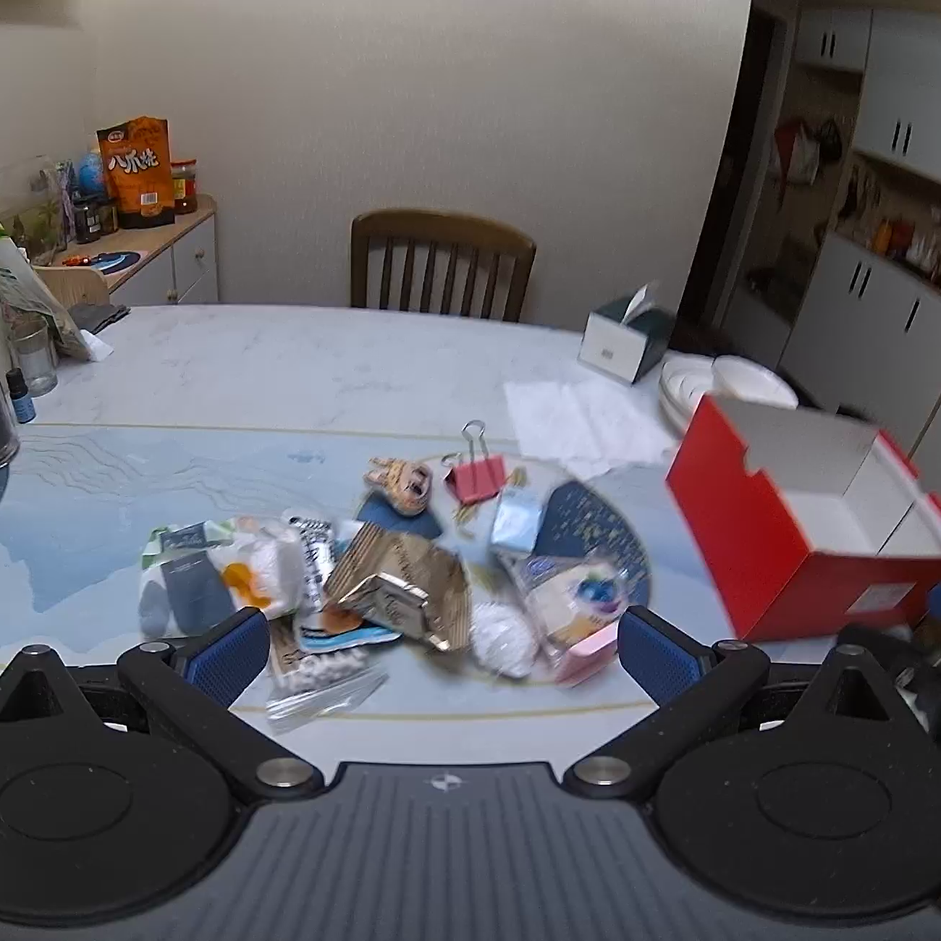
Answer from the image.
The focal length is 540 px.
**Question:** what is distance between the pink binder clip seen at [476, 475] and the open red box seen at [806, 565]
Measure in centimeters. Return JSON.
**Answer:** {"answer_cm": 28.2}

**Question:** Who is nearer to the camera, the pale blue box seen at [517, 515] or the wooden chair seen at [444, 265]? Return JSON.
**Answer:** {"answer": "pale blue box"}

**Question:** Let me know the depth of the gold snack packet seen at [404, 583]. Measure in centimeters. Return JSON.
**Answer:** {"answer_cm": 33.4}

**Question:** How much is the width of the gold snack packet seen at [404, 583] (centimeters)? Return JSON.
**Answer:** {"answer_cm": 6.4}

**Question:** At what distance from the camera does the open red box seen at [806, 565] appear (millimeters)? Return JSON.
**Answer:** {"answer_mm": 317}

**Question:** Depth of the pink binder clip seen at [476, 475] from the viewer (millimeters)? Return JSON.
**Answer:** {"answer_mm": 472}

